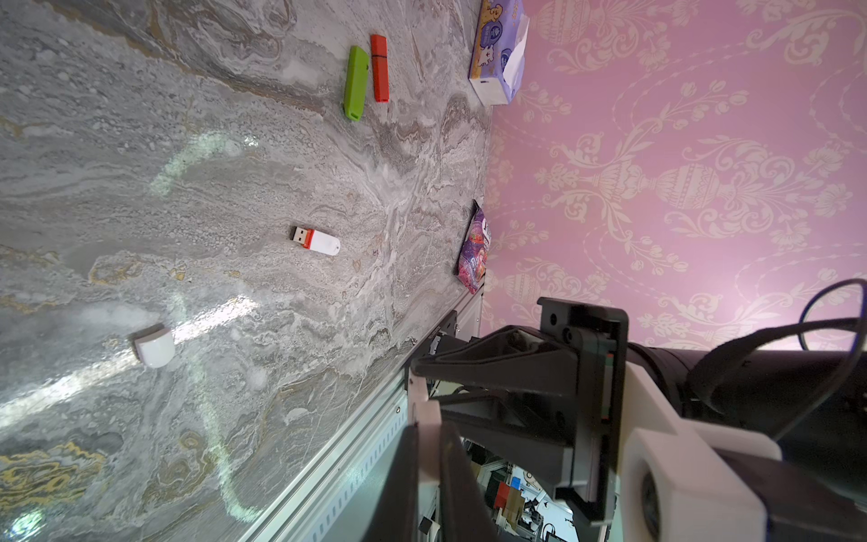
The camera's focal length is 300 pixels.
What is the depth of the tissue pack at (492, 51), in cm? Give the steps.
Physical span ≈ 8.5 cm
Opposite edges: (473, 48), (523, 56)
Span in pixels = √((523 - 473)² + (56 - 48)²) = 51 px
Distance = focal length × physical span / span in pixels = 300 × 8.5 / 51 = 50.0 cm
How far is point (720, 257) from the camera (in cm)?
60.0
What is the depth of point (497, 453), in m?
0.149
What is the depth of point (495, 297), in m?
0.859
